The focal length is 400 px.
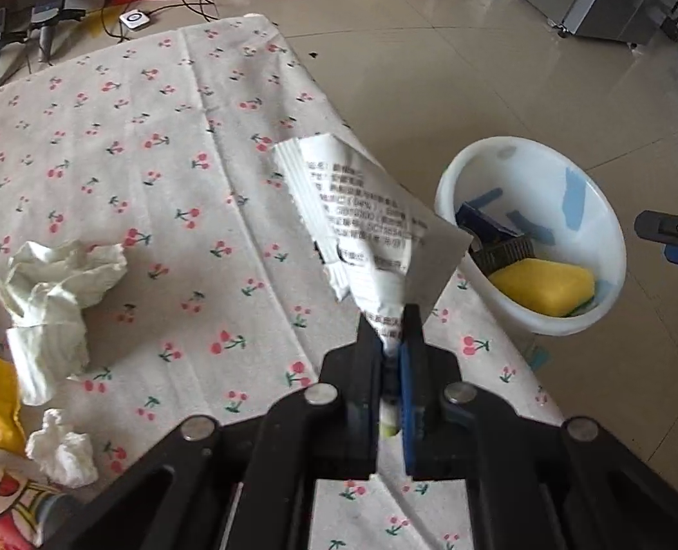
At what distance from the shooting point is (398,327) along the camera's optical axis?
10.5cm

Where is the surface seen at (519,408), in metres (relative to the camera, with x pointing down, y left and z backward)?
(0.085, -0.106, -0.214)

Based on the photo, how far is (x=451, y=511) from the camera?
18.0 centimetres

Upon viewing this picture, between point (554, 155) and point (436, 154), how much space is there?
415 mm

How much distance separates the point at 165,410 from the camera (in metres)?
0.18

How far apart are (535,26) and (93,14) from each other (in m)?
1.50

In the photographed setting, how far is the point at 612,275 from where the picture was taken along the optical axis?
28.9 cm

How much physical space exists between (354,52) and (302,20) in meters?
0.18

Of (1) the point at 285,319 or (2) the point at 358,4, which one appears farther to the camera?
(2) the point at 358,4

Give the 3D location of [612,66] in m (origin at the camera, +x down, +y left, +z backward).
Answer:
(-0.819, -1.099, -1.152)

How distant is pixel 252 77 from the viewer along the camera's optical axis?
291 millimetres

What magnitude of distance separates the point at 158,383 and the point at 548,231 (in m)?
0.40

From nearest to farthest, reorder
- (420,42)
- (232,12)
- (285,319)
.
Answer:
(285,319) < (232,12) < (420,42)

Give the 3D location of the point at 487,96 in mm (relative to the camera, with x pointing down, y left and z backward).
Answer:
(-433, -357, -846)

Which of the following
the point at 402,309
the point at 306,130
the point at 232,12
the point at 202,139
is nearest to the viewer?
the point at 402,309

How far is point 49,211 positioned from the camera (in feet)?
0.70

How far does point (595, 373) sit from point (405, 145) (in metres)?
0.56

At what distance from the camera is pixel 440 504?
181 millimetres

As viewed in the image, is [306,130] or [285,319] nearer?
[285,319]

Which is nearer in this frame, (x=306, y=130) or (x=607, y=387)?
(x=306, y=130)

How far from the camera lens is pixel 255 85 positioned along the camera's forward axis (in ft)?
0.94

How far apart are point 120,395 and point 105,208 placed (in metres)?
0.12

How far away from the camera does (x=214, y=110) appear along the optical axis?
266 millimetres
